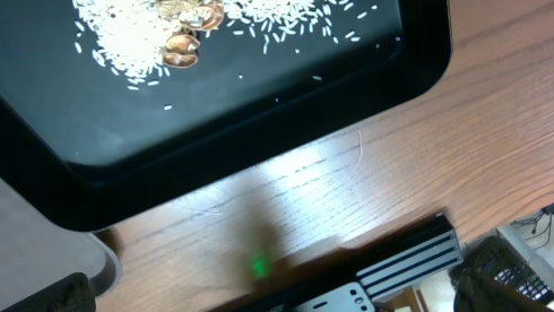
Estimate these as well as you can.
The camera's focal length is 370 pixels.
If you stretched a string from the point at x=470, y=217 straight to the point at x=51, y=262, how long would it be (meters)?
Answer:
approx. 0.399 meters
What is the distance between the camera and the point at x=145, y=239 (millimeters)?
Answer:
approx. 312 millimeters
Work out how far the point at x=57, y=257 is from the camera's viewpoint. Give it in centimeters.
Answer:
approx. 30.3 centimeters
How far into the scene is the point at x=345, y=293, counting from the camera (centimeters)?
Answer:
approx. 34.9 centimeters
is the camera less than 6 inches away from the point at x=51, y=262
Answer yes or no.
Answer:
no
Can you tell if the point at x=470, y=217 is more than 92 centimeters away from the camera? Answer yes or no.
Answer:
no
